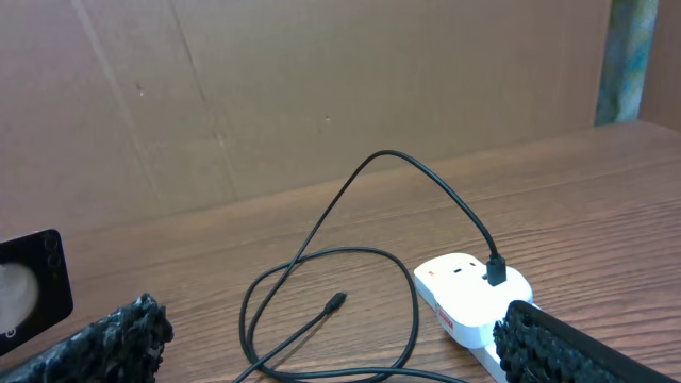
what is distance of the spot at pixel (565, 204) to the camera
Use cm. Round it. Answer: 43
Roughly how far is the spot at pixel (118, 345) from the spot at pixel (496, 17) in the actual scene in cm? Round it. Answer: 63
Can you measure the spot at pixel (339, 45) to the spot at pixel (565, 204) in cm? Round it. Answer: 39
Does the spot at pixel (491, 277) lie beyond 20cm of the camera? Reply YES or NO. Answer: YES
